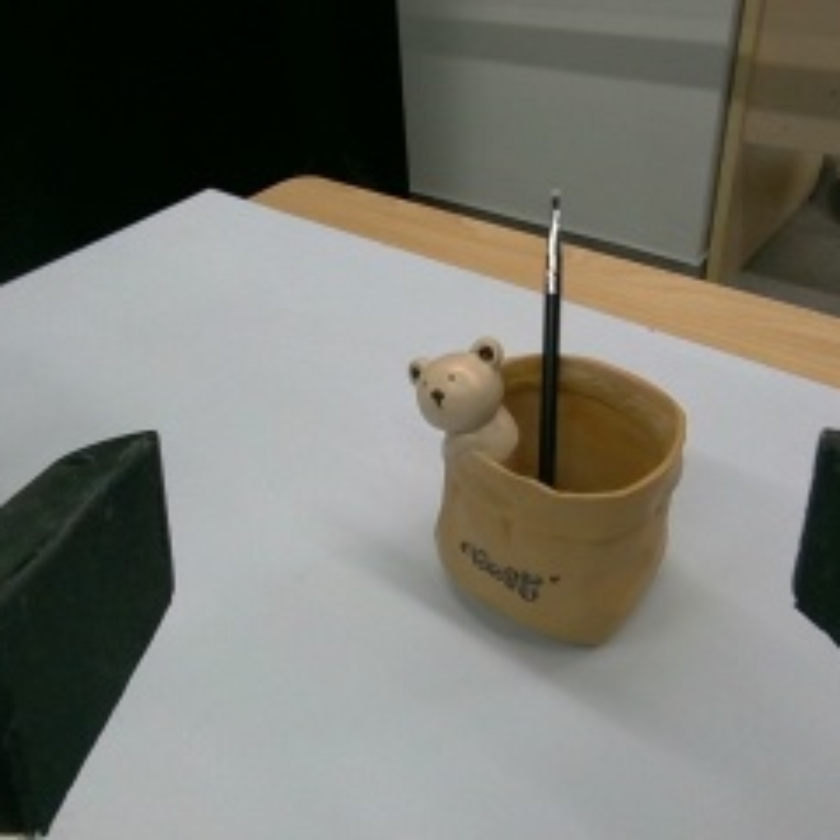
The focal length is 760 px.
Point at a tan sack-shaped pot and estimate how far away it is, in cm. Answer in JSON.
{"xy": [547, 551], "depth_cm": 23.8}
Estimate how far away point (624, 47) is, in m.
1.360
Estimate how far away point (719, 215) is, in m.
1.439
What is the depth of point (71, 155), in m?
1.153
